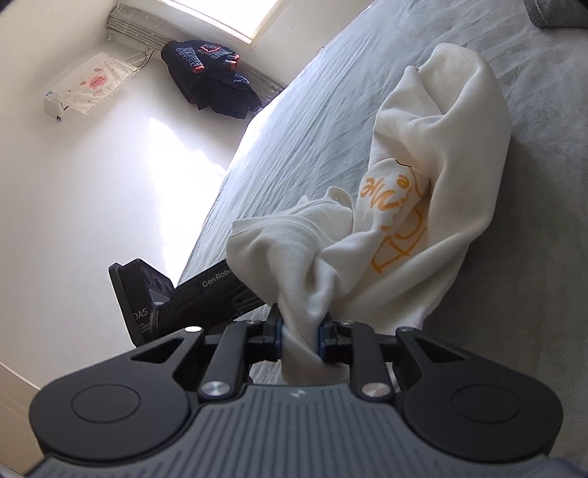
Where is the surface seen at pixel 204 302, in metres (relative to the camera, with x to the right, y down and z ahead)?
(-0.070, 0.045, 0.198)

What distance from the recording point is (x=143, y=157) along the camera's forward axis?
194.8 cm

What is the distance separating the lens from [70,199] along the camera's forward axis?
1.49 m

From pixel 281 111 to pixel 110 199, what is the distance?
1.47 m

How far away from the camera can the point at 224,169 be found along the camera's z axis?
2405 mm

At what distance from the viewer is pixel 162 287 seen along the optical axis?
258mm

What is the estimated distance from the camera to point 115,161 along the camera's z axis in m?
1.79

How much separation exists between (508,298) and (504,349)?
0.03 metres

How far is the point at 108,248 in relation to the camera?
160.3 cm

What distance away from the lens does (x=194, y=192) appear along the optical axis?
7.087 ft

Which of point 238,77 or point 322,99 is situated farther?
point 238,77

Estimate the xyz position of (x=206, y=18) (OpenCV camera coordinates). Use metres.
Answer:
(-0.905, -2.272, 1.936)

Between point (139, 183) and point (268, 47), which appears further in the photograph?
point (268, 47)

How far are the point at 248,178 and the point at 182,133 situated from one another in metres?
1.66

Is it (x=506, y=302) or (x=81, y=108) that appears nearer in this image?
(x=506, y=302)

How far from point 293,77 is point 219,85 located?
76.4 cm

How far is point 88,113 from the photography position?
157.7 centimetres
